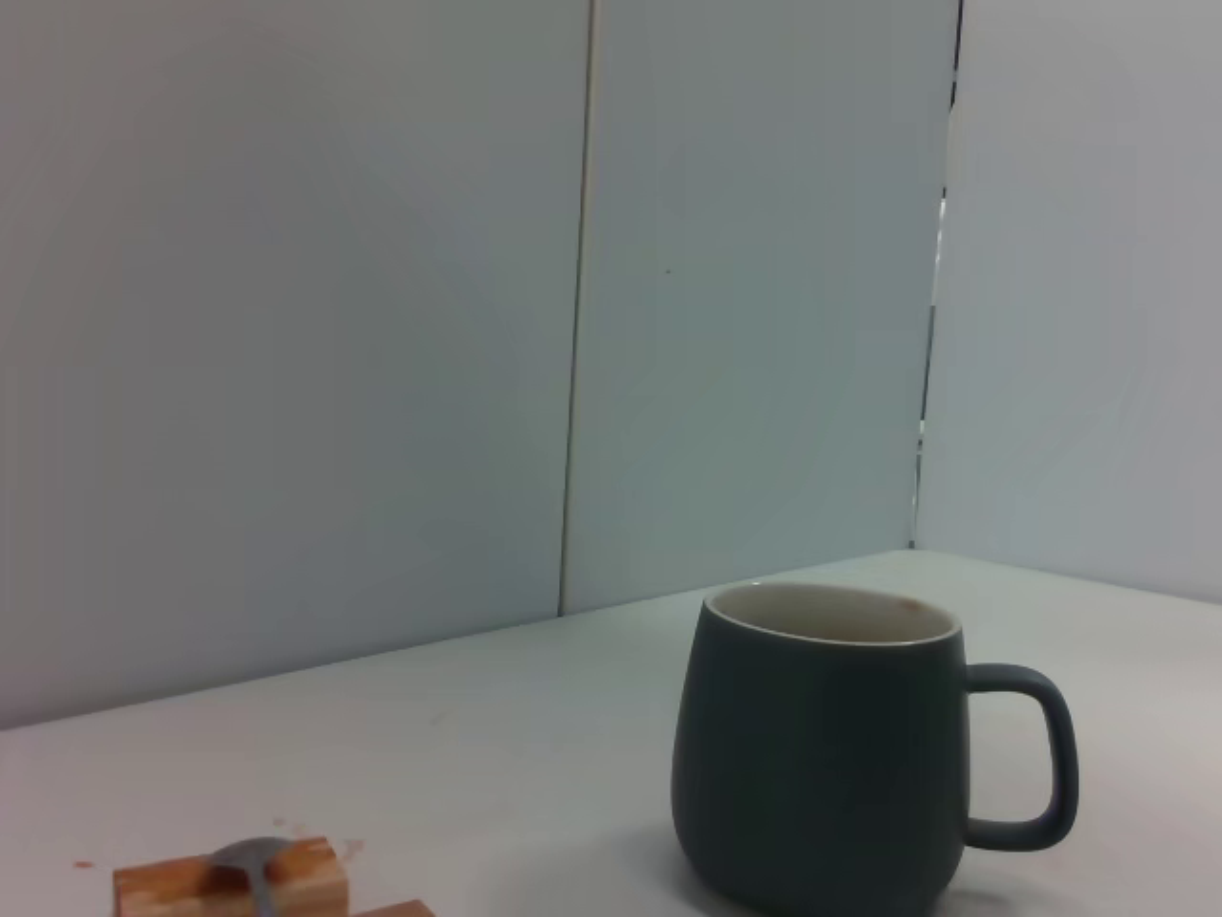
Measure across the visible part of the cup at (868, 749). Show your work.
True size ≈ 12.1 cm
Endpoints: (674, 749), (1074, 749)
Size in pixels = 1074 - 674 = 400 px
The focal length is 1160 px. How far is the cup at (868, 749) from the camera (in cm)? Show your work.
Depth = focal length × true size / size in pixels = 1160 × 12.1 / 400 = 35.1 cm
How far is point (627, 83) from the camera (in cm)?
64.3
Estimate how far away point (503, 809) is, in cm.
41.7
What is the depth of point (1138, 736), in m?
0.525
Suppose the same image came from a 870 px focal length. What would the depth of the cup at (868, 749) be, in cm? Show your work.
Depth = focal length × true size / size in pixels = 870 × 12.1 / 400 = 26.3 cm
